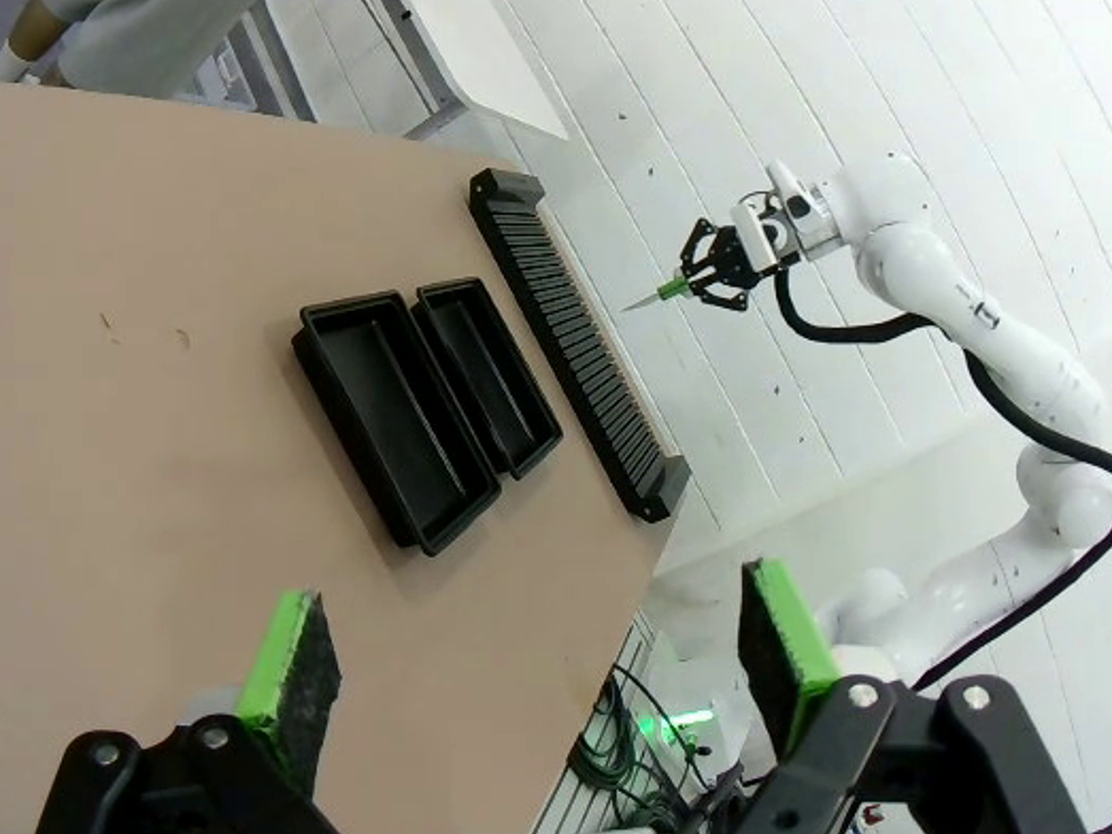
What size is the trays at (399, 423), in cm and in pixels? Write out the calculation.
True span: about 19.1 cm
Endpoints: (334, 302), (459, 534)
Apparent span = sqrt((459 - 334)^2 + (534 - 302)^2) = 264 px
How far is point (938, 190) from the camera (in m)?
1.749
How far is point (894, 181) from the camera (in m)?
0.830
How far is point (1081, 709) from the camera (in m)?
1.732
